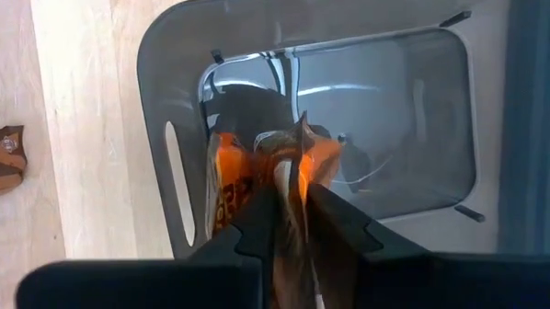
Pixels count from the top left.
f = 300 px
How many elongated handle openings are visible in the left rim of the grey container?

There is one elongated opening visible in the left rim.

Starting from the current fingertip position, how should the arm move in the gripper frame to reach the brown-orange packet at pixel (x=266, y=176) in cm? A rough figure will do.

1 to the left, 1 up, 0 back

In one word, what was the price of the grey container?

Unknown

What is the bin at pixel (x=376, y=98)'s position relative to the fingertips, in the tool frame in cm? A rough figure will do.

7 to the right, 2 up, 10 forward

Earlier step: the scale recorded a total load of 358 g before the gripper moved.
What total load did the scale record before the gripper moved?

The scale recorded a total load of 358 g.

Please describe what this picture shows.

The picture shows dark gripper fingers at a shiny brown and orange packet over a grey plastic container, which rests on a light wooden surface with another brown item at the left edge.

